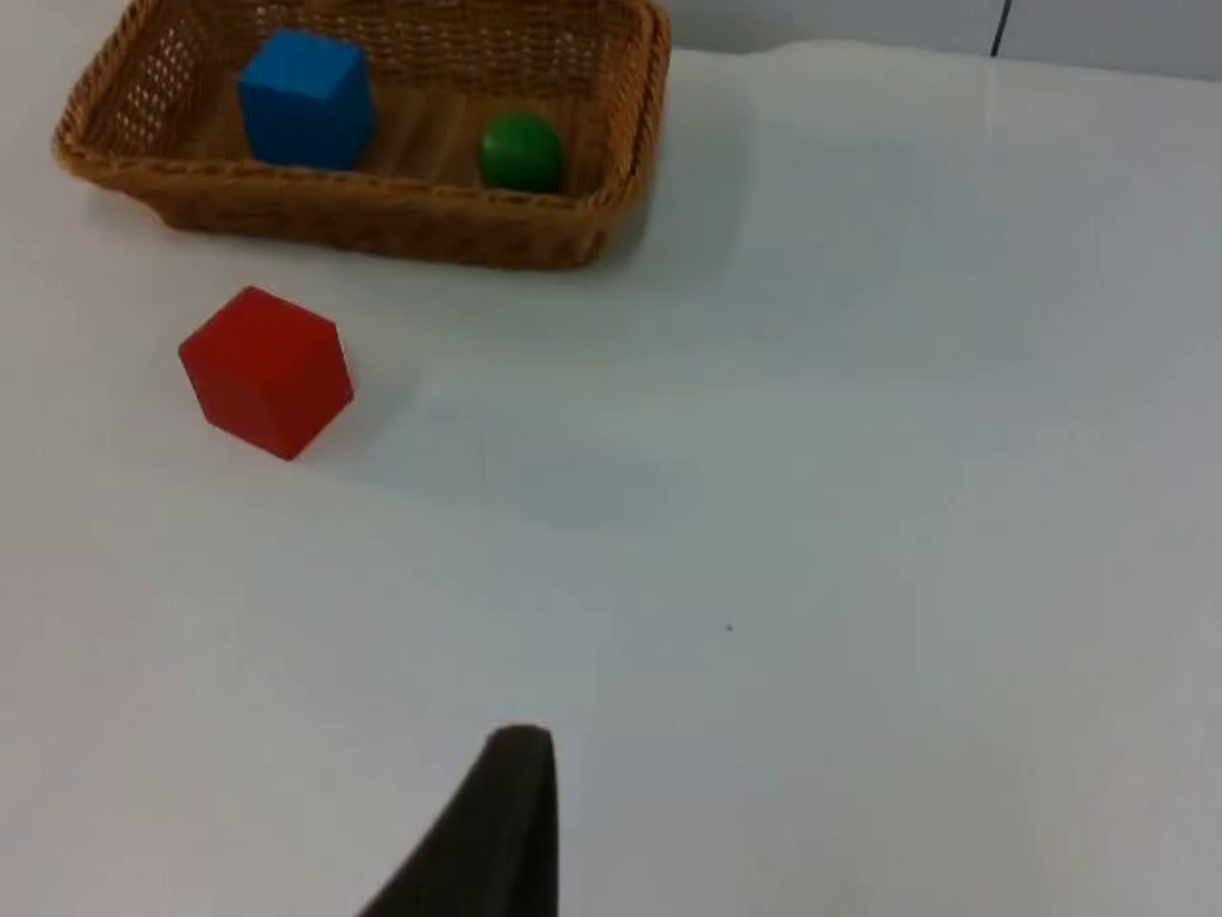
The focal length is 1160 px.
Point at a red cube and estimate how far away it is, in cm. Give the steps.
Pixel: (264, 373)
Opposite edges: (215, 315), (325, 426)
Apparent span = √((325 − 215)² + (426 − 315)²) = 156 px
Real span ≈ 6.6 cm
Depth = focal length × real span / apparent span = 1160 × 6.6 / 156 = 49.1 cm
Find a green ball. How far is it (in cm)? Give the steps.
Pixel: (518, 151)
Opposite edges: (480, 152), (564, 152)
Apparent span = 564 − 480 = 84 px
Real span ≈ 4.3 cm
Depth = focal length × real span / apparent span = 1160 × 4.3 / 84 = 59.4 cm
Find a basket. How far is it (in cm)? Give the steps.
Pixel: (384, 228)
Opposite edges: (54, 134), (659, 134)
Apparent span = 659 − 54 = 605 px
Real span ≈ 30.3 cm
Depth = focal length × real span / apparent span = 1160 × 30.3 / 605 = 58.1 cm
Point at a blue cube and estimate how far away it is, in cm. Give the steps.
Pixel: (302, 98)
Opposite edges: (239, 94), (370, 104)
Apparent span = √((370 − 239)² + (104 − 94)²) = 131 px
Real span ≈ 7.0 cm
Depth = focal length × real span / apparent span = 1160 × 7.0 / 131 = 62.0 cm
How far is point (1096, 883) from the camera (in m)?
0.40
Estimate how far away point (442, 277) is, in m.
0.60
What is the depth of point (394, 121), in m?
0.67
